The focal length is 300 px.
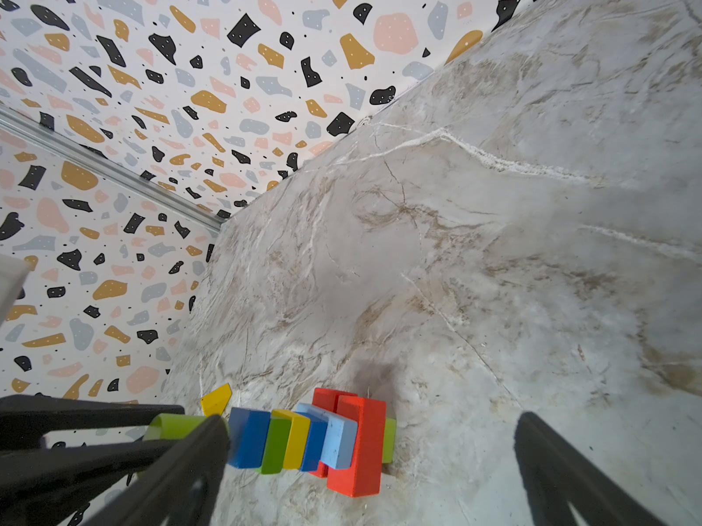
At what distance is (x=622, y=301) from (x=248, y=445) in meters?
0.24

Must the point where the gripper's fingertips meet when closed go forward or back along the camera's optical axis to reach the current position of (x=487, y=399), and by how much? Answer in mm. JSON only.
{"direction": "forward", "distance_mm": 111}

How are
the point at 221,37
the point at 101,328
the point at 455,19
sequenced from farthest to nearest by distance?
1. the point at 101,328
2. the point at 221,37
3. the point at 455,19

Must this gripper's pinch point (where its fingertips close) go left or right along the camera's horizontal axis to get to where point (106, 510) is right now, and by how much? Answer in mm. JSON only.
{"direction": "left", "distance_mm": 56}

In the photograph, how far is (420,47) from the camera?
41.8 cm

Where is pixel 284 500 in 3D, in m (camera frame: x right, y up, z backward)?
(-0.066, -0.227, -0.310)

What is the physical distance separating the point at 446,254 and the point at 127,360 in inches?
31.06

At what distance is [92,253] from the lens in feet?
2.38

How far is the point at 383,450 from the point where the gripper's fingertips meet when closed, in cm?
17.1

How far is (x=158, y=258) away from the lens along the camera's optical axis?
807mm

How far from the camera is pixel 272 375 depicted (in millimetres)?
410

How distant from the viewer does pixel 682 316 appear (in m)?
0.15

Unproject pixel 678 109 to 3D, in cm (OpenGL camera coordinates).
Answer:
(22.3, 9.8, -18.3)

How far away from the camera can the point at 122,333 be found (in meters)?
0.73

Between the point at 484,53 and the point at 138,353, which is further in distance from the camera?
the point at 138,353

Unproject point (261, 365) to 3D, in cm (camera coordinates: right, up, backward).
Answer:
(-12.7, -13.9, -43.9)

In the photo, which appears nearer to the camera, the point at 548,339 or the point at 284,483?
the point at 548,339

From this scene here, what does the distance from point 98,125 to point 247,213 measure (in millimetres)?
328

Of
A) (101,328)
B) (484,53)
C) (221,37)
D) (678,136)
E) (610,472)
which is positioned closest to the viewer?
(610,472)

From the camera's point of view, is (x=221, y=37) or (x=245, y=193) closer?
(x=221, y=37)

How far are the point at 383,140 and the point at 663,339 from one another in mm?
374

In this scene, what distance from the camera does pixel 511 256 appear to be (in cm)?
23.0

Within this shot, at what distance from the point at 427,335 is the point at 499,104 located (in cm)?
23.8

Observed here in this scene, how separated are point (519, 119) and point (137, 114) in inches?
27.39

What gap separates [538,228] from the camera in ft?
0.73

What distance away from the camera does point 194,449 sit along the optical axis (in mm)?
81

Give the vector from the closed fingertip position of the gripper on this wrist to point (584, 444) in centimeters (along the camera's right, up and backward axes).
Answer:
(12.8, -4.7, -6.5)
